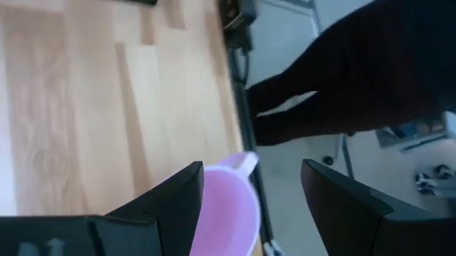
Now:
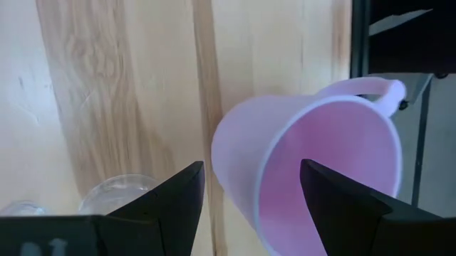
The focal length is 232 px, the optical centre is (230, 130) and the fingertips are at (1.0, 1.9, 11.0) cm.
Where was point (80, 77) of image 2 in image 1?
[38, 177]
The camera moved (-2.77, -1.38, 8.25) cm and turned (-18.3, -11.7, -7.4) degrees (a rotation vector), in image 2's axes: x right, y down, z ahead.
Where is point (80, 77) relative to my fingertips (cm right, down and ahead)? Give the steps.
Match in image 1: (38, 177)
Lens distortion: small
Without the rotation = (38, 177) rotated by (18.3, 11.7, 7.4) degrees = (107, 82)
Parallax in x = 107 − 80 = 27 px
Pixels from centre = 107 − 230 = -123 px
Depth = (focal length × move right − pixels from centre × move ahead) ÷ parallax = (232 × (-2.77) − (-123) × 8.25) ÷ 27 = (-642.64 − (-1014.75)) ÷ 27 = 372.11 ÷ 27 = 13.8 cm
Right of the camera = (x − centre x) × depth ÷ focal length = (80 − 230) × 13.8 ÷ 232 = -8.9 cm
Down from the camera = (y − centre y) × depth ÷ focal length = (77 − 130) × 13.8 ÷ 232 = -3.2 cm
From the fingertips = (right, down, depth) − fingertips = (-8.9, -3.2, 13.8) − (1.0, 1.9, 11.0) = (-9.9, -5.1, 2.8) cm
Is that point where the fingertips would close? no
